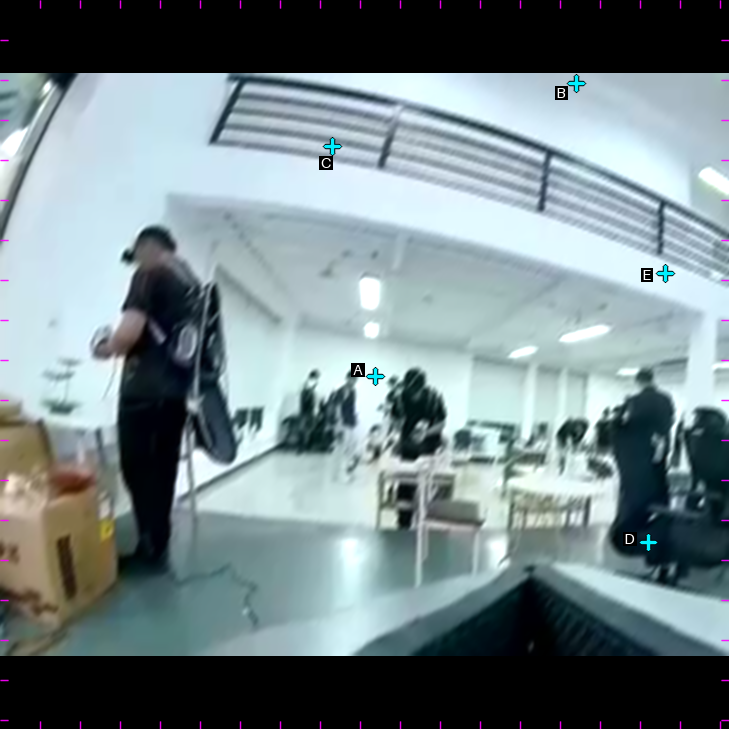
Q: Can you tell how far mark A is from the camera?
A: 7.34 meters.
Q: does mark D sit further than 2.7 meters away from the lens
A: No.
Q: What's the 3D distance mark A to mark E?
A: 5.47 meters.
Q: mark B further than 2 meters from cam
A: Yes.
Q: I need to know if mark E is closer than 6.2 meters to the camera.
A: Yes.
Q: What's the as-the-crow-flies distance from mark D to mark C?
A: 3.85 meters.
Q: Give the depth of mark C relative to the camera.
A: 3.23 meters.
